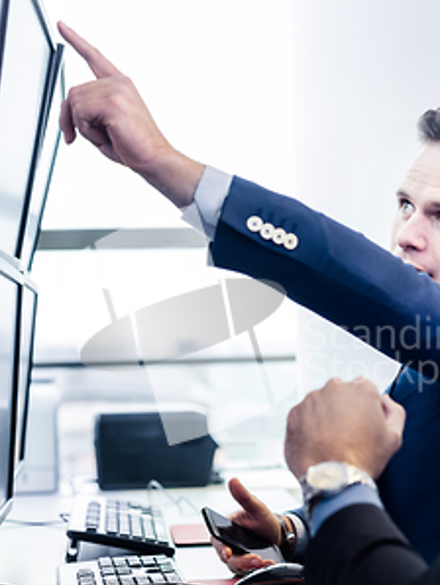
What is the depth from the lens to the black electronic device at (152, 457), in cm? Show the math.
Edges: (95, 450), (218, 446)
True size across the view ≈ 37.7 cm
Size in the image = sqrt((218 - 95)^2 + (450 - 446)^2) = 123 px
Focal length ≈ 750 px
Distance = focal length * true size / size in the image = 750 * 37.7 / 123 = 229.9 cm
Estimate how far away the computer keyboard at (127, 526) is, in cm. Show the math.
Edges: (67, 523), (173, 543)
True size across the view ≈ 22.2 cm
Size in the image = sqrt((173 - 67)^2 + (543 - 523)^2) = 108 px
Distance = focal length * true size / size in the image = 750 * 22.2 / 108 = 154.2 cm
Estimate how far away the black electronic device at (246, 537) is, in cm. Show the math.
Edges: (201, 514), (284, 560)
True size across the view ≈ 17.2 cm
Size in the image = sqrt((284 - 201)^2 + (560 - 514)^2) = 95 px
Distance = focal length * true size / size in the image = 750 * 17.2 / 95 = 135.8 cm
